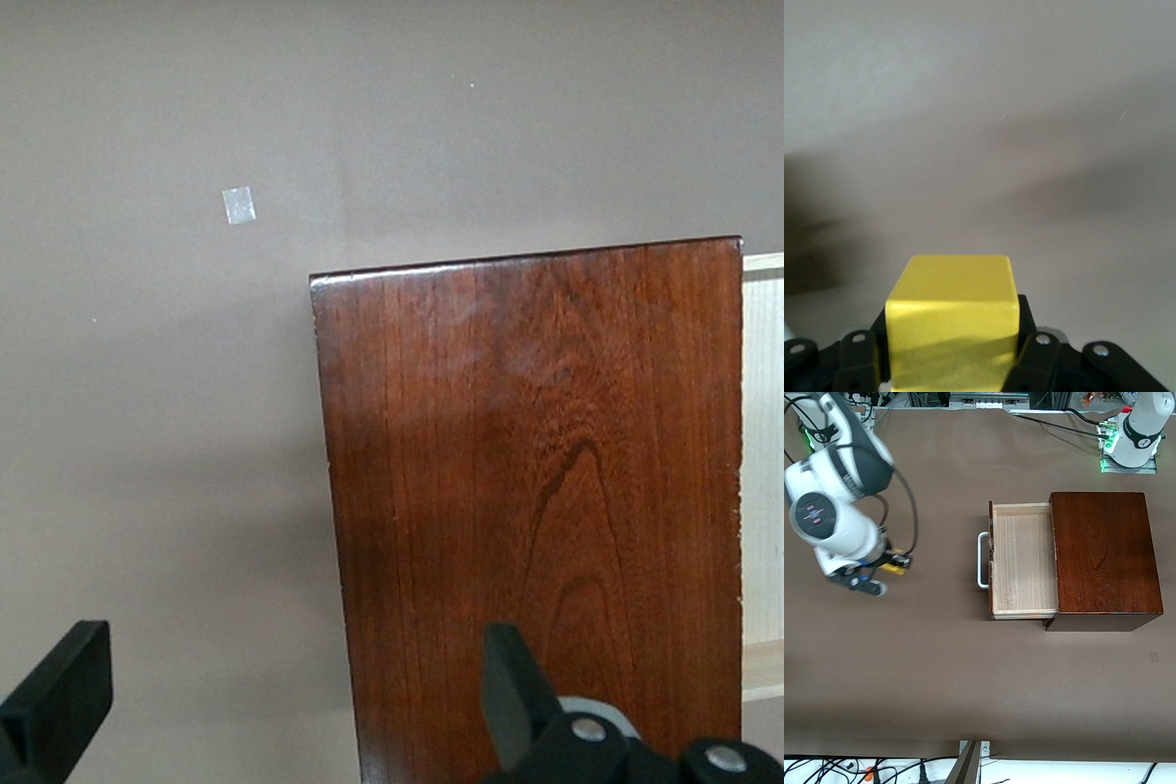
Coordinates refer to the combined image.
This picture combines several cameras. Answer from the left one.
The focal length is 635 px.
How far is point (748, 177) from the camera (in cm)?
56.4
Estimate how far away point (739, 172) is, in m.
0.56
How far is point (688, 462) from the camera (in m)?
0.39
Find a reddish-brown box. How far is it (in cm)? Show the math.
Position in the image: (530, 490)
Endpoints: (336, 544), (739, 509)
Span in the image = √((739 - 336)² + (544 - 509)²) = 405 px
Physical span ≈ 25.2 cm
Distance = focal length · physical span / span in the image = 635 · 25.2 / 405 = 39.5 cm
